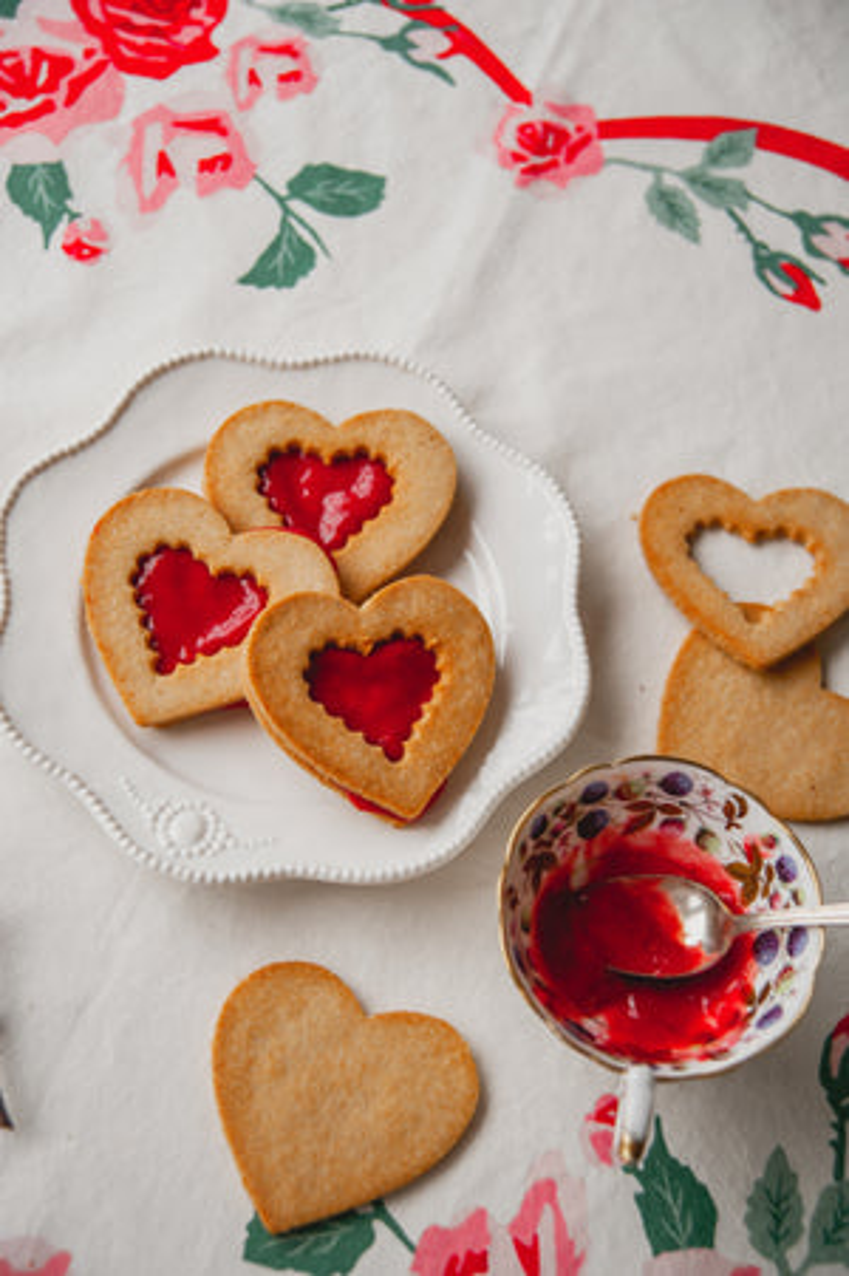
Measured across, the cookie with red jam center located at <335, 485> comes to three inches.
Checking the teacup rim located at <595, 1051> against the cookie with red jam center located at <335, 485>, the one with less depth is the teacup rim.
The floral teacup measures four inches across.
